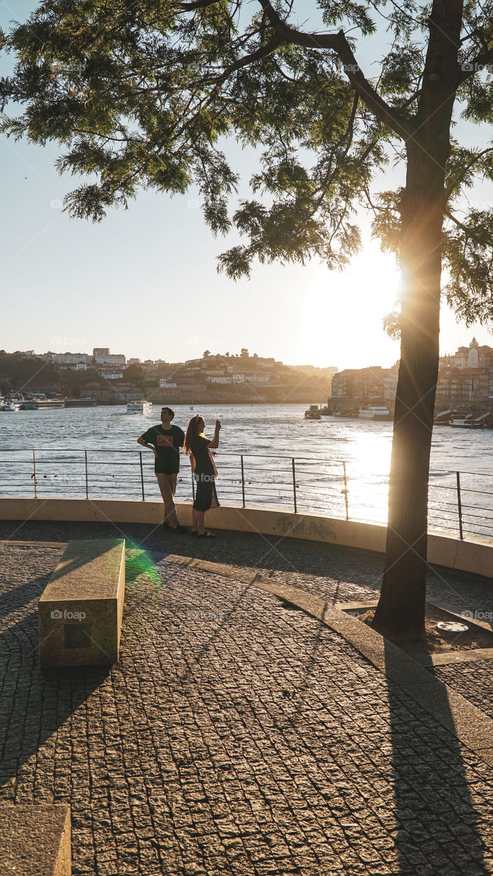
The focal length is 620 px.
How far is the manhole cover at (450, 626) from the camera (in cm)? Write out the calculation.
Endpoints: (436, 625), (468, 628)
True size ≈ 27.4 cm
Size in the image = √((468 − 436)² + (628 − 625)²) = 32 px
Distance = focal length × true size / size in the image = 620 × 27.4 / 32 = 530.9 cm
